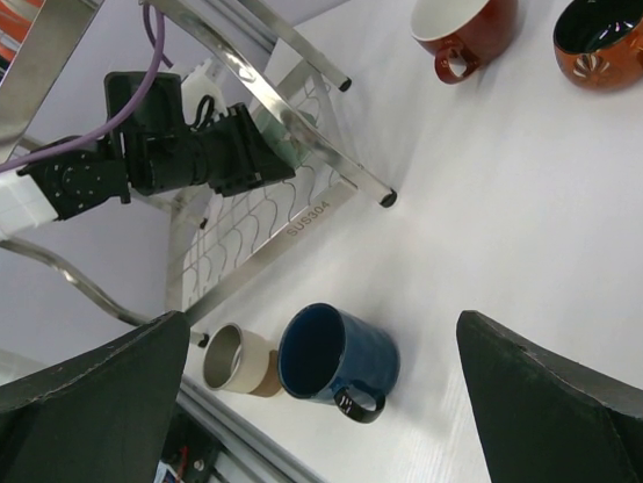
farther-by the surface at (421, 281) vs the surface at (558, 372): 36.9 cm
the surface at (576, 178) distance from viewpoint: 38.5 cm
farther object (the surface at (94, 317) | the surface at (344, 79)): the surface at (94, 317)
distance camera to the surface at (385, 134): 59.9 cm
